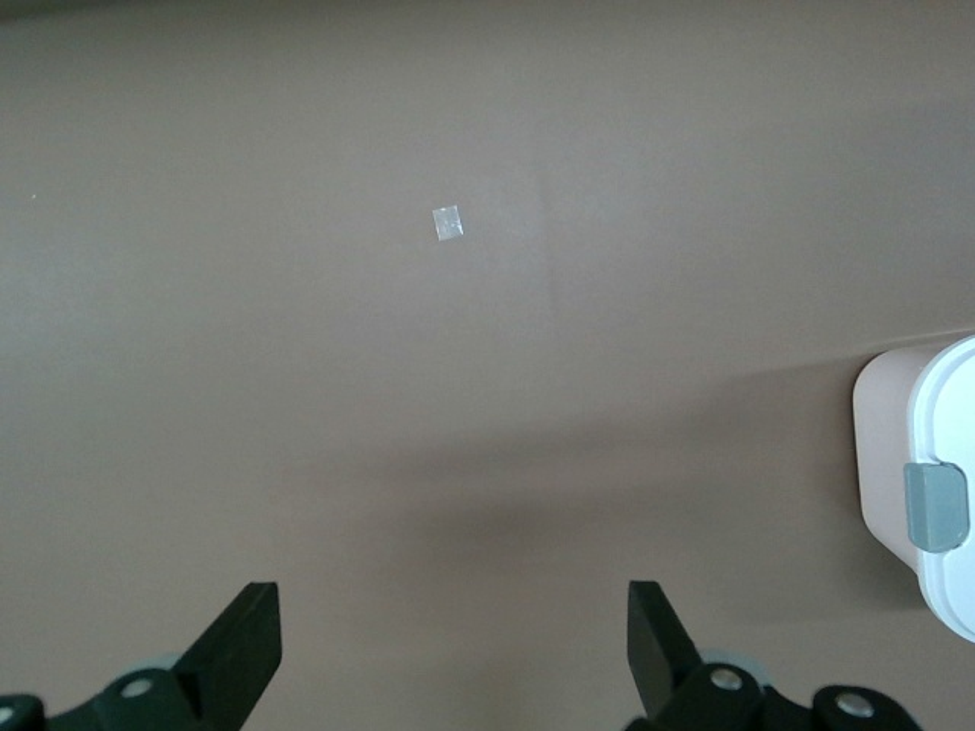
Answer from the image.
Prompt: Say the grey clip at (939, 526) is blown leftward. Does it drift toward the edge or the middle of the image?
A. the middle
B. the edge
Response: A

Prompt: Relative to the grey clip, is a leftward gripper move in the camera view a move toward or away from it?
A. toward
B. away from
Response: B

